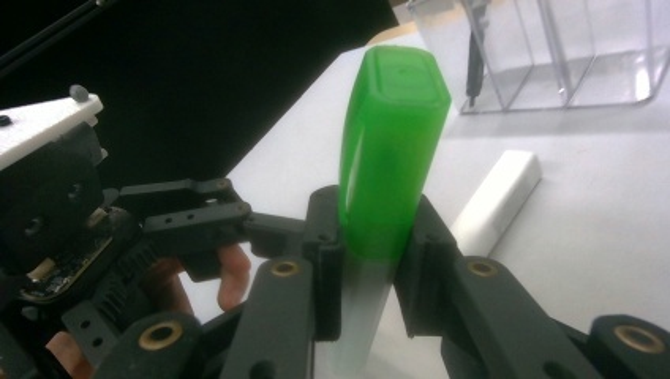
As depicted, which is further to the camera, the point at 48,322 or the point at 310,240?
the point at 48,322

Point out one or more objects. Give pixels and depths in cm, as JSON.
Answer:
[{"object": "green cap", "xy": [391, 149], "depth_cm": 6.8}]

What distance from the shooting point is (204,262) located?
0.174 metres

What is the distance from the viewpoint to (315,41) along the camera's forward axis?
119.5 centimetres

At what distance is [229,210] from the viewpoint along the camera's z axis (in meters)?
0.160

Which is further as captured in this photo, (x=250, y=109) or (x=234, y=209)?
(x=250, y=109)

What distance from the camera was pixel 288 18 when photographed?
114.1 cm

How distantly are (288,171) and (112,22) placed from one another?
88.8 centimetres

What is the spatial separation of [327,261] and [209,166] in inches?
41.82

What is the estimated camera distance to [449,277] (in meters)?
0.075

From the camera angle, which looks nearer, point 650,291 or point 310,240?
point 310,240

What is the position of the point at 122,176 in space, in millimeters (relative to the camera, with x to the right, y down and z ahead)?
(-610, -39, 983)

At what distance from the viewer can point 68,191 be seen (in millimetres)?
143

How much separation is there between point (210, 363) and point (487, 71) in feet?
0.826

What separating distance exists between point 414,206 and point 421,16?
0.210 meters

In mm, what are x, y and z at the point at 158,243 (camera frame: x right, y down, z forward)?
(-80, 25, 156)

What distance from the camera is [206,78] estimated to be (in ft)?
3.387

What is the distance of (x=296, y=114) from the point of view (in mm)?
524
